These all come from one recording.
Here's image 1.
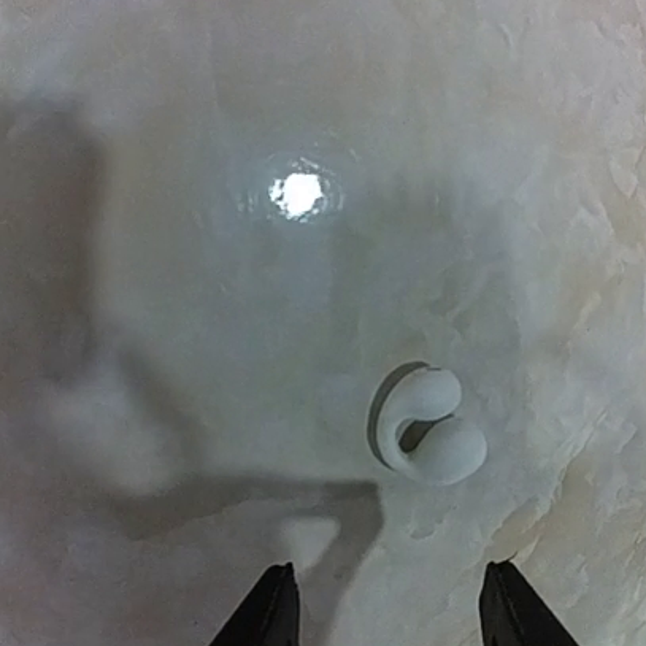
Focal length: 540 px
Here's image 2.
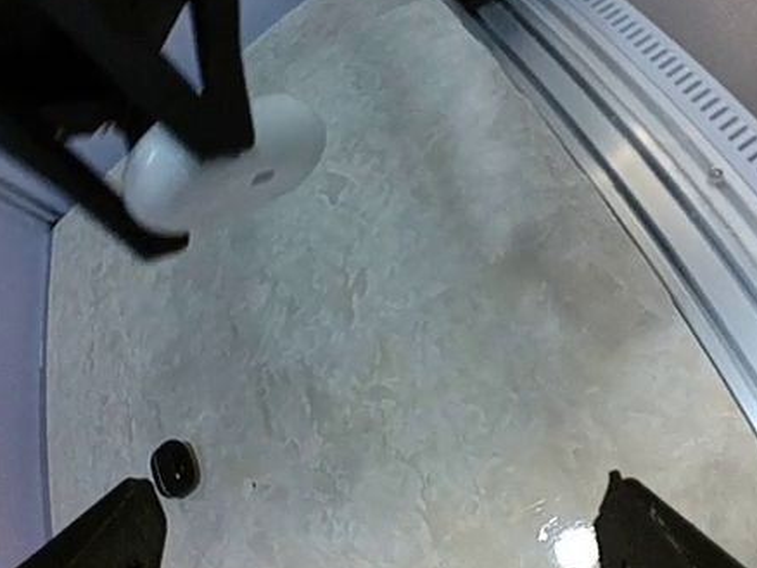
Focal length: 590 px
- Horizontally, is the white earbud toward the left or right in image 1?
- right
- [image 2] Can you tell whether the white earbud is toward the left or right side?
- left
